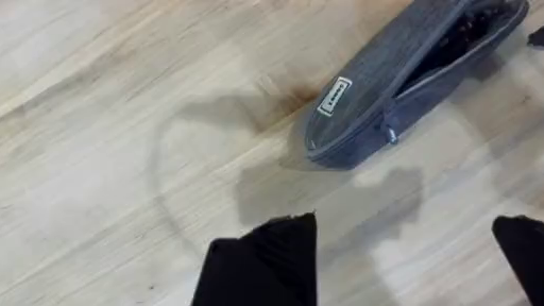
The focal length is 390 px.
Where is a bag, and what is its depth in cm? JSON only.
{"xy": [409, 68], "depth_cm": 30.6}
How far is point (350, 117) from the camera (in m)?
0.326
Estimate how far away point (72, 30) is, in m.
0.361
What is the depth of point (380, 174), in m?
0.415
